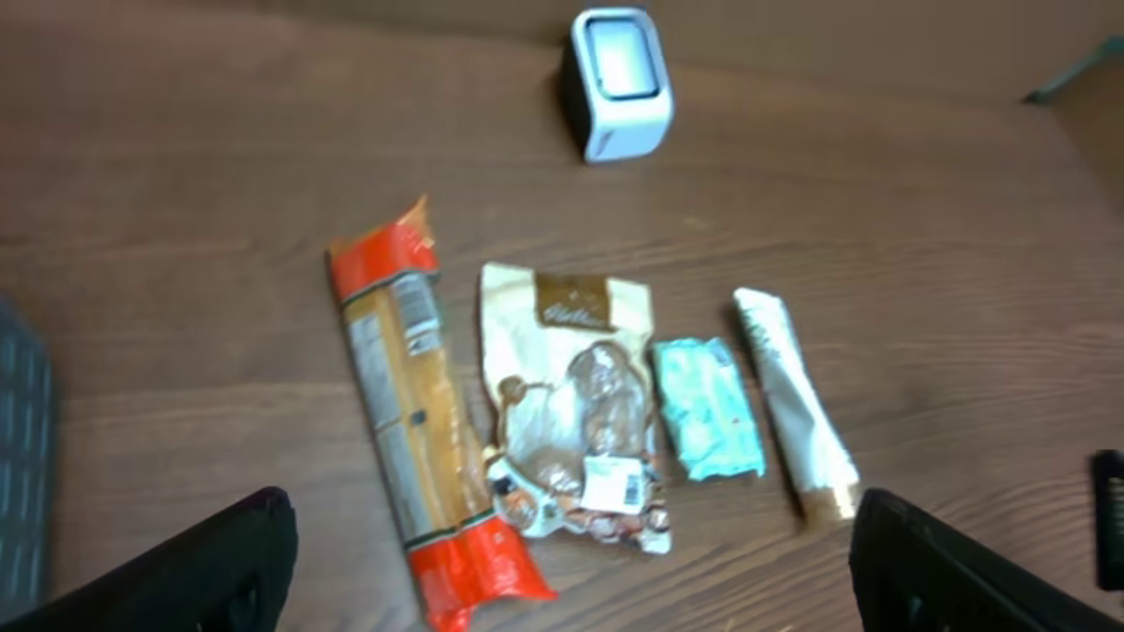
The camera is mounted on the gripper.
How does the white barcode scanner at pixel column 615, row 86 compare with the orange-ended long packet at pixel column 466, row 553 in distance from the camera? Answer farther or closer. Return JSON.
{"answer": "farther"}
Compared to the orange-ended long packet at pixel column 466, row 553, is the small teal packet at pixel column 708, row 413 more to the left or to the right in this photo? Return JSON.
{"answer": "right"}
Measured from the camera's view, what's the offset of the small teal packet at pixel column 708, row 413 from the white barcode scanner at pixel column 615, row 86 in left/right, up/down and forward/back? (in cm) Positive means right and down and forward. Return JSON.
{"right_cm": 7.1, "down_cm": 29.6, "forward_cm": -6.4}
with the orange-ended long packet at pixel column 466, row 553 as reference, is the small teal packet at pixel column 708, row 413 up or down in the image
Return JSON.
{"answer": "up"}
